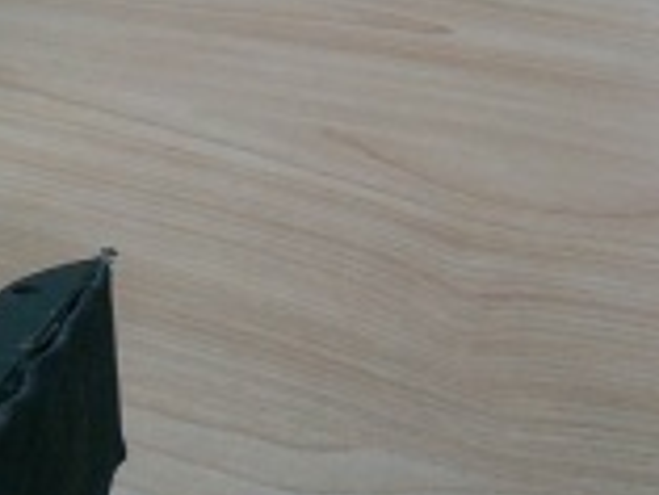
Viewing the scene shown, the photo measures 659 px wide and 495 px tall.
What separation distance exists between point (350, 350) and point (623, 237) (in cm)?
7.9

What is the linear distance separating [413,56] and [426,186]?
0.057 metres

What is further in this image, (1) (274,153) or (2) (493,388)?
(1) (274,153)

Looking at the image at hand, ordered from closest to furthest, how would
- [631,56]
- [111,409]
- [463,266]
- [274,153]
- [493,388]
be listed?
[111,409] < [493,388] < [463,266] < [274,153] < [631,56]

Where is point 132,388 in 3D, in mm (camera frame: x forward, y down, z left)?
(206, 32, 44)

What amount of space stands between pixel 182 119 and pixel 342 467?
12.0 centimetres

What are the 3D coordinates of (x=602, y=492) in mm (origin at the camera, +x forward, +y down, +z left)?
(189, 51, -57)

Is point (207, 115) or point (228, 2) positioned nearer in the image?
point (207, 115)

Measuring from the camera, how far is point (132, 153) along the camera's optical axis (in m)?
0.256

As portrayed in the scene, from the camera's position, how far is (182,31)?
29.3 centimetres

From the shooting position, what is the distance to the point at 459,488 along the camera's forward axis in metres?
0.189

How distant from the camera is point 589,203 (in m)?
0.243

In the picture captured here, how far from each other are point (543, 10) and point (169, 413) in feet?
0.608

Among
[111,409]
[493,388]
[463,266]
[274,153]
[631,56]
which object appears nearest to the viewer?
[111,409]

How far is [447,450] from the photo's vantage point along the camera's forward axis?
0.640ft

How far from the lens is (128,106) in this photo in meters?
0.270

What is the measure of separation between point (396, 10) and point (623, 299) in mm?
131

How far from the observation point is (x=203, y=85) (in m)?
0.275

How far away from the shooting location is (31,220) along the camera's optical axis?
239 millimetres

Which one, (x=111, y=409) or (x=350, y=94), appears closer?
(x=111, y=409)

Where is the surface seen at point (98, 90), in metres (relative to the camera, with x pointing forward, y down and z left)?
(0.274, -0.047, 0.069)

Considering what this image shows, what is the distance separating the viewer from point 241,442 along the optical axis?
197 millimetres
